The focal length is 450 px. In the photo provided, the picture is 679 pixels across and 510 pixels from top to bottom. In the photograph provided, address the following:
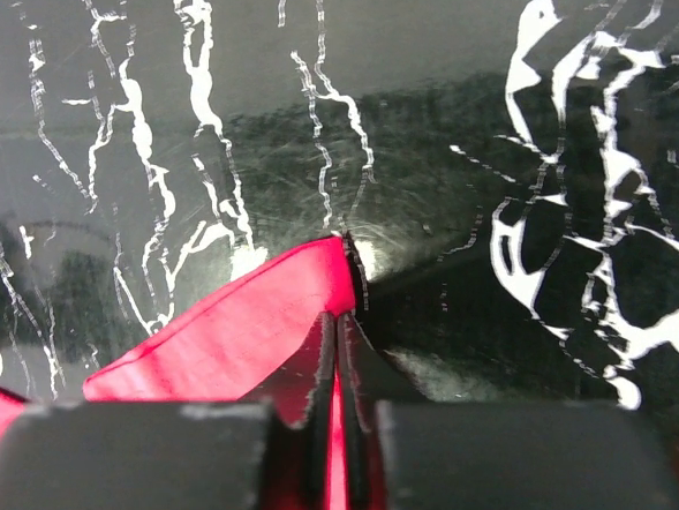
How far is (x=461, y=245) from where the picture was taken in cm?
12.9

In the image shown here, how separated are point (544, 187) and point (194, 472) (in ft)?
0.364

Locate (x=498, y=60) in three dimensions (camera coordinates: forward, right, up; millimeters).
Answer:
(114, 40, 49)

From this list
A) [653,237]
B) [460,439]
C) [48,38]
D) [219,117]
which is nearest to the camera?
[460,439]

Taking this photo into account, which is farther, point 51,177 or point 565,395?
point 51,177

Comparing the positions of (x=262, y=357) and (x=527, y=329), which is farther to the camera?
(x=262, y=357)

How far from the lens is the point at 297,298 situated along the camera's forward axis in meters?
0.152

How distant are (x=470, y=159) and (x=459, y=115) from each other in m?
0.012

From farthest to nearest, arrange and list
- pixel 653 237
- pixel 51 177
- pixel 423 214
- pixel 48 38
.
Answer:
pixel 51 177 → pixel 48 38 → pixel 423 214 → pixel 653 237

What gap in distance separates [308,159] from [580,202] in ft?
0.259

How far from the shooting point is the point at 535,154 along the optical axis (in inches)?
4.54

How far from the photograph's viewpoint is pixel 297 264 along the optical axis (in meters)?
0.149

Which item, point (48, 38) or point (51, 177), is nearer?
point (48, 38)

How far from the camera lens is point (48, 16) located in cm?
17.7

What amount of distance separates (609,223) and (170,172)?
0.145 metres

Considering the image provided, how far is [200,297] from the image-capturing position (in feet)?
0.586

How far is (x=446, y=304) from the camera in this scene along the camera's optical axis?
0.135 meters

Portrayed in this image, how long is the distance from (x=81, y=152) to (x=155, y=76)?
5.4 centimetres

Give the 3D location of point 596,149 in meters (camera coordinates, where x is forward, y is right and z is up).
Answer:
(0.109, 0.063, 0.026)

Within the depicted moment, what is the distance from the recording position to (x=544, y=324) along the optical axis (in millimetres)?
124

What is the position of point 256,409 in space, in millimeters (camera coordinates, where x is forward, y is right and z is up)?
(34, -6, -12)

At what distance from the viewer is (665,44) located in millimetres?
99

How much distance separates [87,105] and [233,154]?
7.4 centimetres
